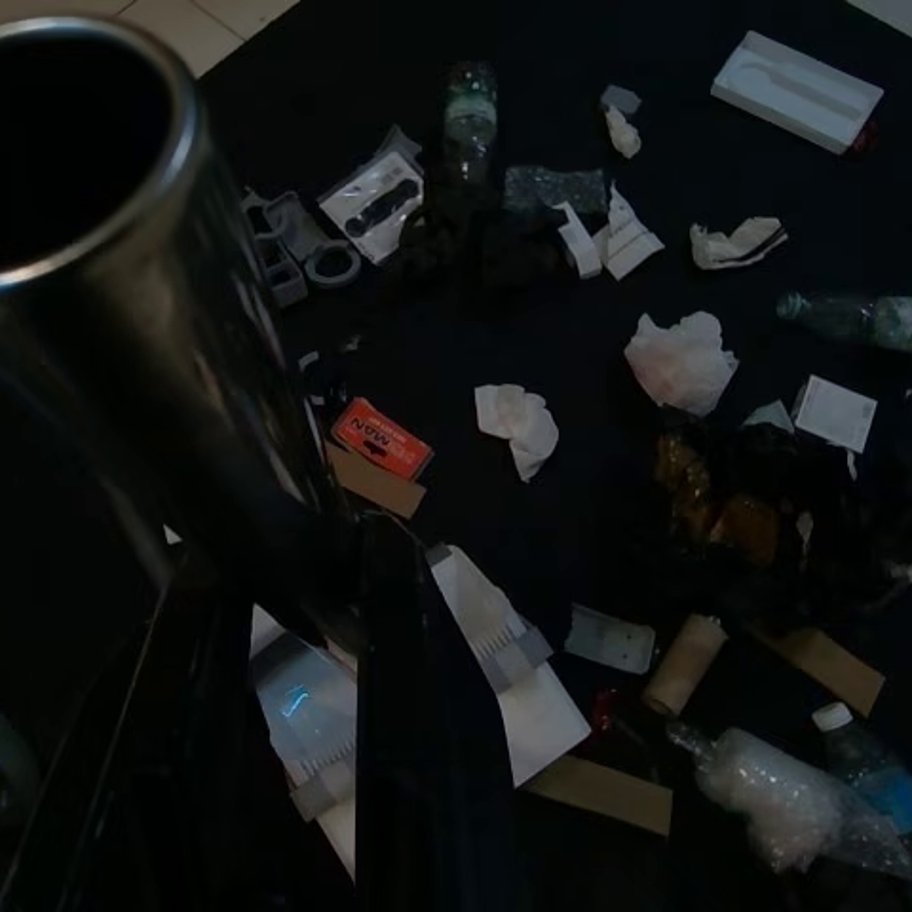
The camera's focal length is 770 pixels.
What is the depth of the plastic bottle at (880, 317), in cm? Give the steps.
Actual size ≈ 4.3 cm
Endpoints: (879, 347), (881, 298)
Apparent size = sqrt((881 - 879)^2 + (347 - 298)^2) = 49 px
Depth = focal length * actual size / apparent size = 770 * 4.3 / 49 = 67.6 cm
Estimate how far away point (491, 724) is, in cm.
7.1
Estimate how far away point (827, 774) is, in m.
0.52
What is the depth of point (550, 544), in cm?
62.5
